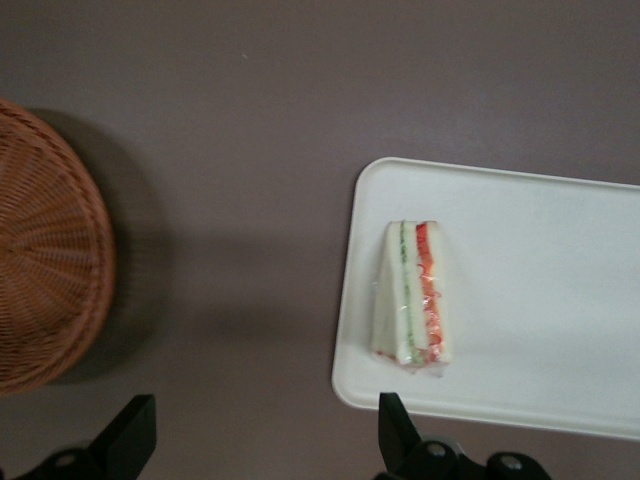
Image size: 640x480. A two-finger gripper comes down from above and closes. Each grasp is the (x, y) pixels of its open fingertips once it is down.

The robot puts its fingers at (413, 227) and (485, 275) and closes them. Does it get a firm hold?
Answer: No

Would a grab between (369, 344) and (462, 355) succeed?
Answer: Yes

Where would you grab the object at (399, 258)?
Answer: [[371, 327], [465, 338]]

